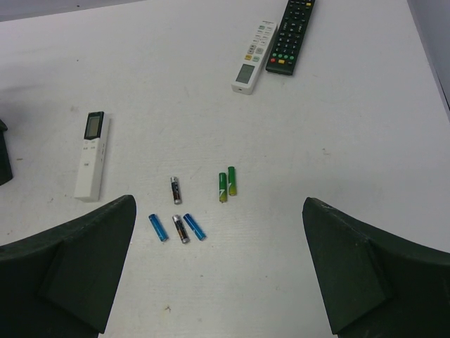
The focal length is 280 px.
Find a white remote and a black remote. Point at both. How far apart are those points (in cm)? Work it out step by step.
White remote: at (260, 46), depth ≈ 47.6 cm
Black remote: at (283, 55), depth ≈ 46.6 cm
Offset in the image plane ≈ 4.3 cm
Depth offset = 47.6 − 46.6 = 1.0 cm
Total distance = √(offset in the image plane² + depth offset²) = √(4.3² + 1.0²) = 4.4 cm
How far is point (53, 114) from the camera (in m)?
0.513
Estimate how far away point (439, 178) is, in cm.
37.8
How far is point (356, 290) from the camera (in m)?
0.091
